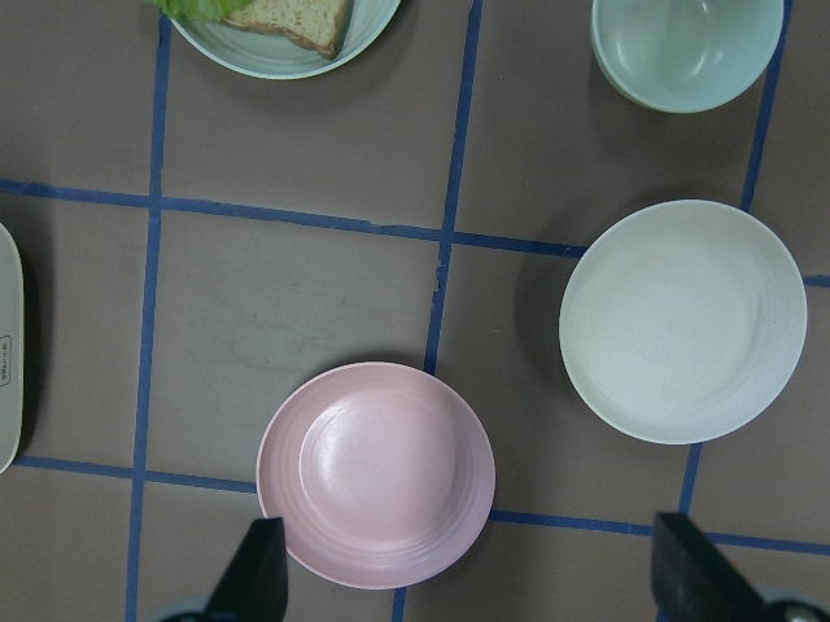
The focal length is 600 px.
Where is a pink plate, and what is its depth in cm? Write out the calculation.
Position in the image: (376, 472)
Edge pixels: (315, 378), (439, 573)
Apparent size = sqrt((439 - 315)^2 + (573 - 378)^2) = 231 px
Actual size ≈ 20.3 cm
Depth = focal length * actual size / apparent size = 600 * 20.3 / 231 = 52.7 cm
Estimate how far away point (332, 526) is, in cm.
53.8
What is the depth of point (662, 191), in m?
0.499
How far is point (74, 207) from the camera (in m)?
0.499
